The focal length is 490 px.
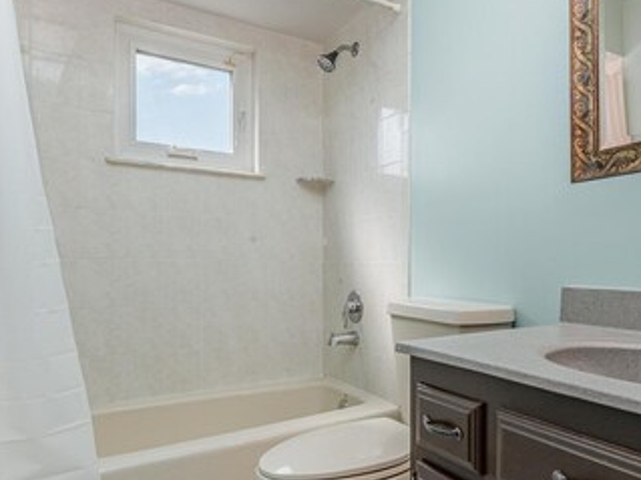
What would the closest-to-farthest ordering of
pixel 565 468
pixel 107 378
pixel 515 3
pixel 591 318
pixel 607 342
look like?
pixel 565 468, pixel 607 342, pixel 591 318, pixel 515 3, pixel 107 378

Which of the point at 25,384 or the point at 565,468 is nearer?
the point at 565,468

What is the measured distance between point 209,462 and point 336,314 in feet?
3.33

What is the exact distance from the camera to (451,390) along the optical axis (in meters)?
0.88

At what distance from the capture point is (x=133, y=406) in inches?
89.1

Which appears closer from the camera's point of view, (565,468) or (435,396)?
(565,468)

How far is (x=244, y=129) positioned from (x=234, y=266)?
0.68 m

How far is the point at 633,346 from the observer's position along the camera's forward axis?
869 millimetres

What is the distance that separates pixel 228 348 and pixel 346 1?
1676mm

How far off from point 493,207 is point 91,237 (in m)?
1.69

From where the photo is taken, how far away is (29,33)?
2.26 metres

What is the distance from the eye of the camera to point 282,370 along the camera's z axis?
256 centimetres

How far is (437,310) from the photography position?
1.37 m

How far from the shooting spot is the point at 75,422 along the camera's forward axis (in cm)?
150

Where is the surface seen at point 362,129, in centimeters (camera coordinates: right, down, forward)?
(22, -51, 231)

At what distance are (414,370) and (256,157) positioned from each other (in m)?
1.78

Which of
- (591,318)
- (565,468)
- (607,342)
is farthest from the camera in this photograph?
(591,318)

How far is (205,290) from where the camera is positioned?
246cm

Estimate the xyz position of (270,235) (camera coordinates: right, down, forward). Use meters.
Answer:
(-0.22, -0.01, 2.58)

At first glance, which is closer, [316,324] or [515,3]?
[515,3]

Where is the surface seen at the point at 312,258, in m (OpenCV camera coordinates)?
(-0.01, 0.11, 2.66)

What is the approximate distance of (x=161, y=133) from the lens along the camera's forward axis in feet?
8.02

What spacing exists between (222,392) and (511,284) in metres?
1.56
